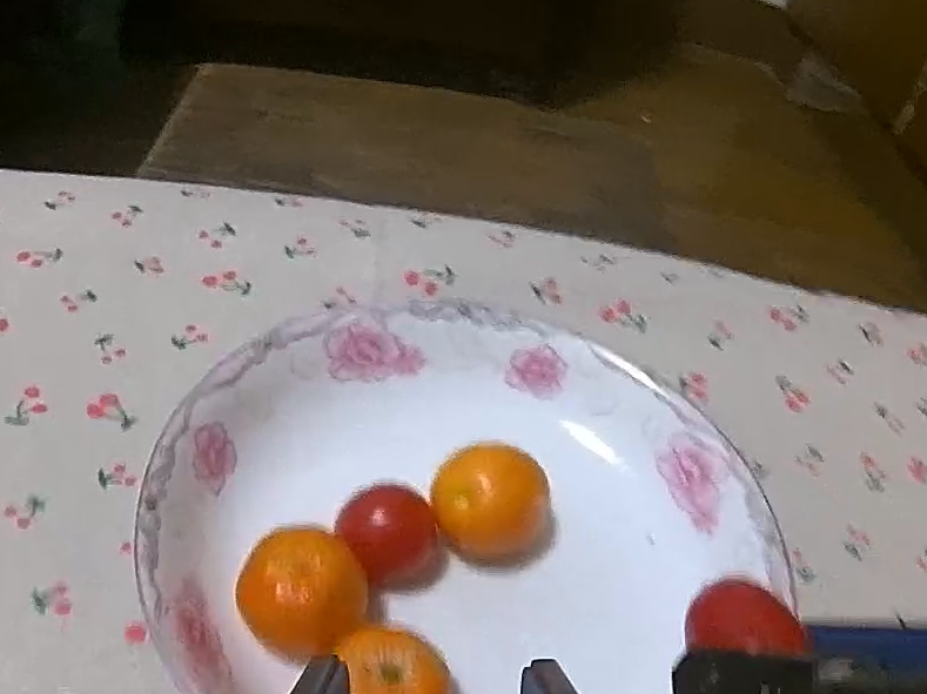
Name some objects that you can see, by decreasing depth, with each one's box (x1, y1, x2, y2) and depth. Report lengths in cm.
- orange fruit: [430, 443, 550, 561]; 24.6 cm
- orange fruit: [235, 526, 369, 660]; 21.5 cm

